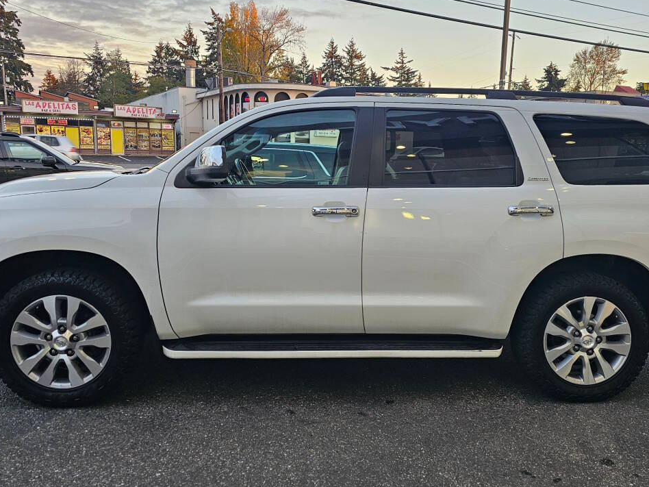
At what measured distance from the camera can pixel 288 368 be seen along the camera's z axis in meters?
4.11

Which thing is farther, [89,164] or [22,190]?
[89,164]

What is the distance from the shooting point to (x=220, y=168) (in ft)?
10.7

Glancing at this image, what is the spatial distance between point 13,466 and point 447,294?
2474 millimetres

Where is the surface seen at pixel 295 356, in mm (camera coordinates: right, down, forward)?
(-170, 667, 3283)

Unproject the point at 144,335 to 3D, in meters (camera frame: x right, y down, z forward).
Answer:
(-1.12, 0.57, 3.51)

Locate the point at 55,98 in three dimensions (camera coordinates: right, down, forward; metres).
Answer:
(-26.31, -14.14, 55.24)

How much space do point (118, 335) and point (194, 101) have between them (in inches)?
1910

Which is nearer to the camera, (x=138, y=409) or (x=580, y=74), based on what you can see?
(x=138, y=409)

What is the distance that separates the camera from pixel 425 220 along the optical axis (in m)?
3.29

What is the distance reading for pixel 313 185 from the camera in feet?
11.1

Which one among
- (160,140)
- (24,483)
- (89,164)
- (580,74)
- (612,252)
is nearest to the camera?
(24,483)

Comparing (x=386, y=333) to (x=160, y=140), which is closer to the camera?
(x=386, y=333)

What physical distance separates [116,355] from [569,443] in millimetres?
2645

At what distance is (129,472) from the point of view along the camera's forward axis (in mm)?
2741

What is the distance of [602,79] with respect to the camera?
58.4m

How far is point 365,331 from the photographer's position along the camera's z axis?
341cm

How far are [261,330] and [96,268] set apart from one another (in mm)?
1063

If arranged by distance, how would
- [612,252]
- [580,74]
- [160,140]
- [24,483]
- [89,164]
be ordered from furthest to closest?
[580,74] → [160,140] → [89,164] → [612,252] → [24,483]

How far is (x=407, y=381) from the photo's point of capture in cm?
388

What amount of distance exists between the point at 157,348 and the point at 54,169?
820 cm

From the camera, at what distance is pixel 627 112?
3517 millimetres

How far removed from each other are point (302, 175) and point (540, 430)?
2.05 meters
